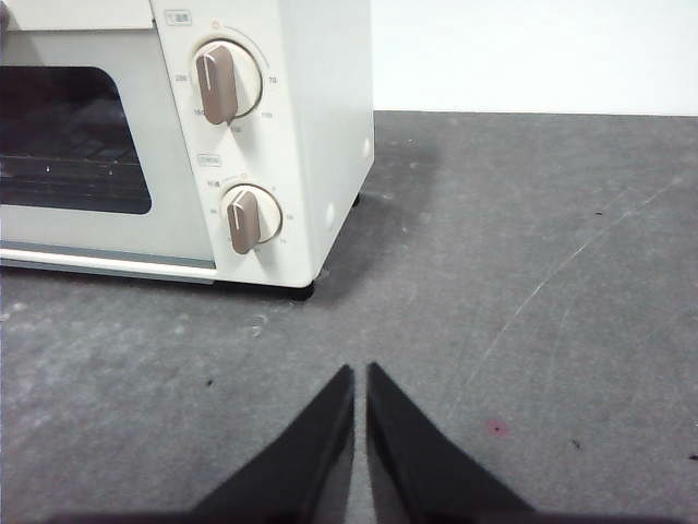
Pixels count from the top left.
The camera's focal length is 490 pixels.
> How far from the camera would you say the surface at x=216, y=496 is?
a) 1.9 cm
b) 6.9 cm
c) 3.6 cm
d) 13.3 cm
b)
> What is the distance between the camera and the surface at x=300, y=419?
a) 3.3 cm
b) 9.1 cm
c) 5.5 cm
b)
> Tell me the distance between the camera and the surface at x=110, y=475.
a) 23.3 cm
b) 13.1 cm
a)
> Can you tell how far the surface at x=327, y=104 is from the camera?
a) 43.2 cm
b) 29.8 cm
b)
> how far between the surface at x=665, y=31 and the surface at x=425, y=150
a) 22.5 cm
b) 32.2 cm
b)
